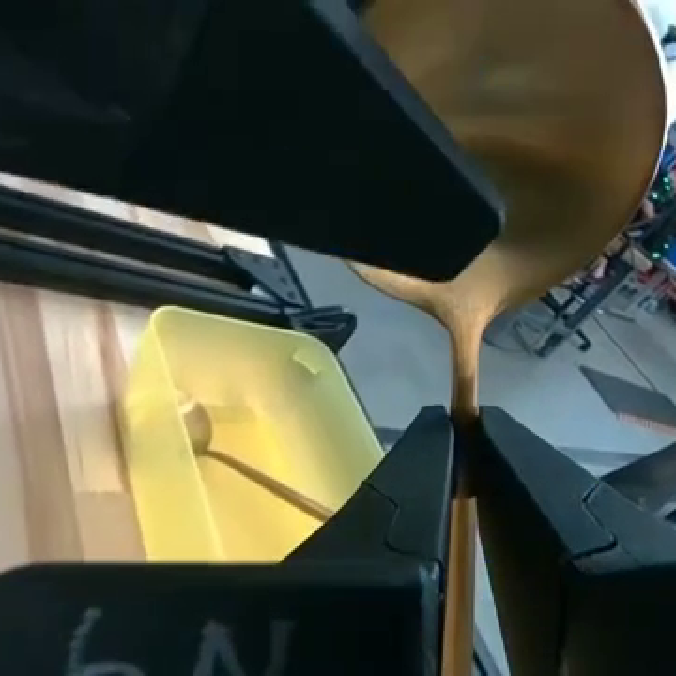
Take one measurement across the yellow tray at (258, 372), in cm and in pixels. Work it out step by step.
Actual span ≈ 13.8 cm
Edge pixels: (124, 434), (372, 434)
Span in the image = 372 - 124 = 248 px
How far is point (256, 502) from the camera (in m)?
0.360
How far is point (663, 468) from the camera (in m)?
2.680
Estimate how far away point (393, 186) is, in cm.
6.5
